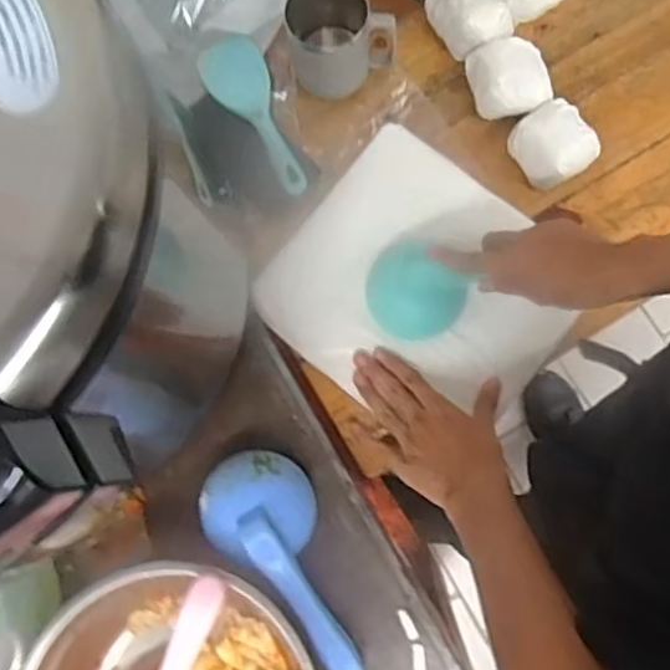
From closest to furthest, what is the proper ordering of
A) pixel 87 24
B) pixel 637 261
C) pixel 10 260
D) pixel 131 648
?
pixel 87 24 < pixel 637 261 < pixel 131 648 < pixel 10 260

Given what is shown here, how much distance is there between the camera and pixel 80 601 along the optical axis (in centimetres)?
58.8

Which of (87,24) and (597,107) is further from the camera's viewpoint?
(597,107)

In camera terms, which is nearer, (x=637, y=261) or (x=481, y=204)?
(x=637, y=261)

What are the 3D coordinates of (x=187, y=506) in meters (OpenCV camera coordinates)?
(-0.134, 0.154, 0.681)

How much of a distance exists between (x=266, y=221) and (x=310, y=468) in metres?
0.26

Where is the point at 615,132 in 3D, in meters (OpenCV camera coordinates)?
(0.295, -0.213, 0.742)

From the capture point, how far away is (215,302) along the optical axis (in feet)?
2.13

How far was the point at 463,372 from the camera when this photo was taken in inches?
27.92

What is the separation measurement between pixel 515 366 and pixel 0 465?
50.7 cm

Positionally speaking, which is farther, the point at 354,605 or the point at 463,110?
the point at 463,110

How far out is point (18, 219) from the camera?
795 mm

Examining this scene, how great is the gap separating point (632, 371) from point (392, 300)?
0.722ft

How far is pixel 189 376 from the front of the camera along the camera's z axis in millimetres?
639

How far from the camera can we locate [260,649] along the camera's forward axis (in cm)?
62.8

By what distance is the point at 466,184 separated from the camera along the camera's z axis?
2.425 ft

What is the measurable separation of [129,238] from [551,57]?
0.53 meters

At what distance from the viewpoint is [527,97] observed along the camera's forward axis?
0.72 metres

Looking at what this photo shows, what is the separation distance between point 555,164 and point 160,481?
1.585 feet

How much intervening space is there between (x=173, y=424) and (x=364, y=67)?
408 mm

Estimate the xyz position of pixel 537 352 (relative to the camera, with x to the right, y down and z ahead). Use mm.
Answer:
(198, 17, 709)

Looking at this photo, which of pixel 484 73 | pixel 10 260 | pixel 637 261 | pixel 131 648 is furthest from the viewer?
pixel 10 260

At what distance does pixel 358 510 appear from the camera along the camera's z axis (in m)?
0.65
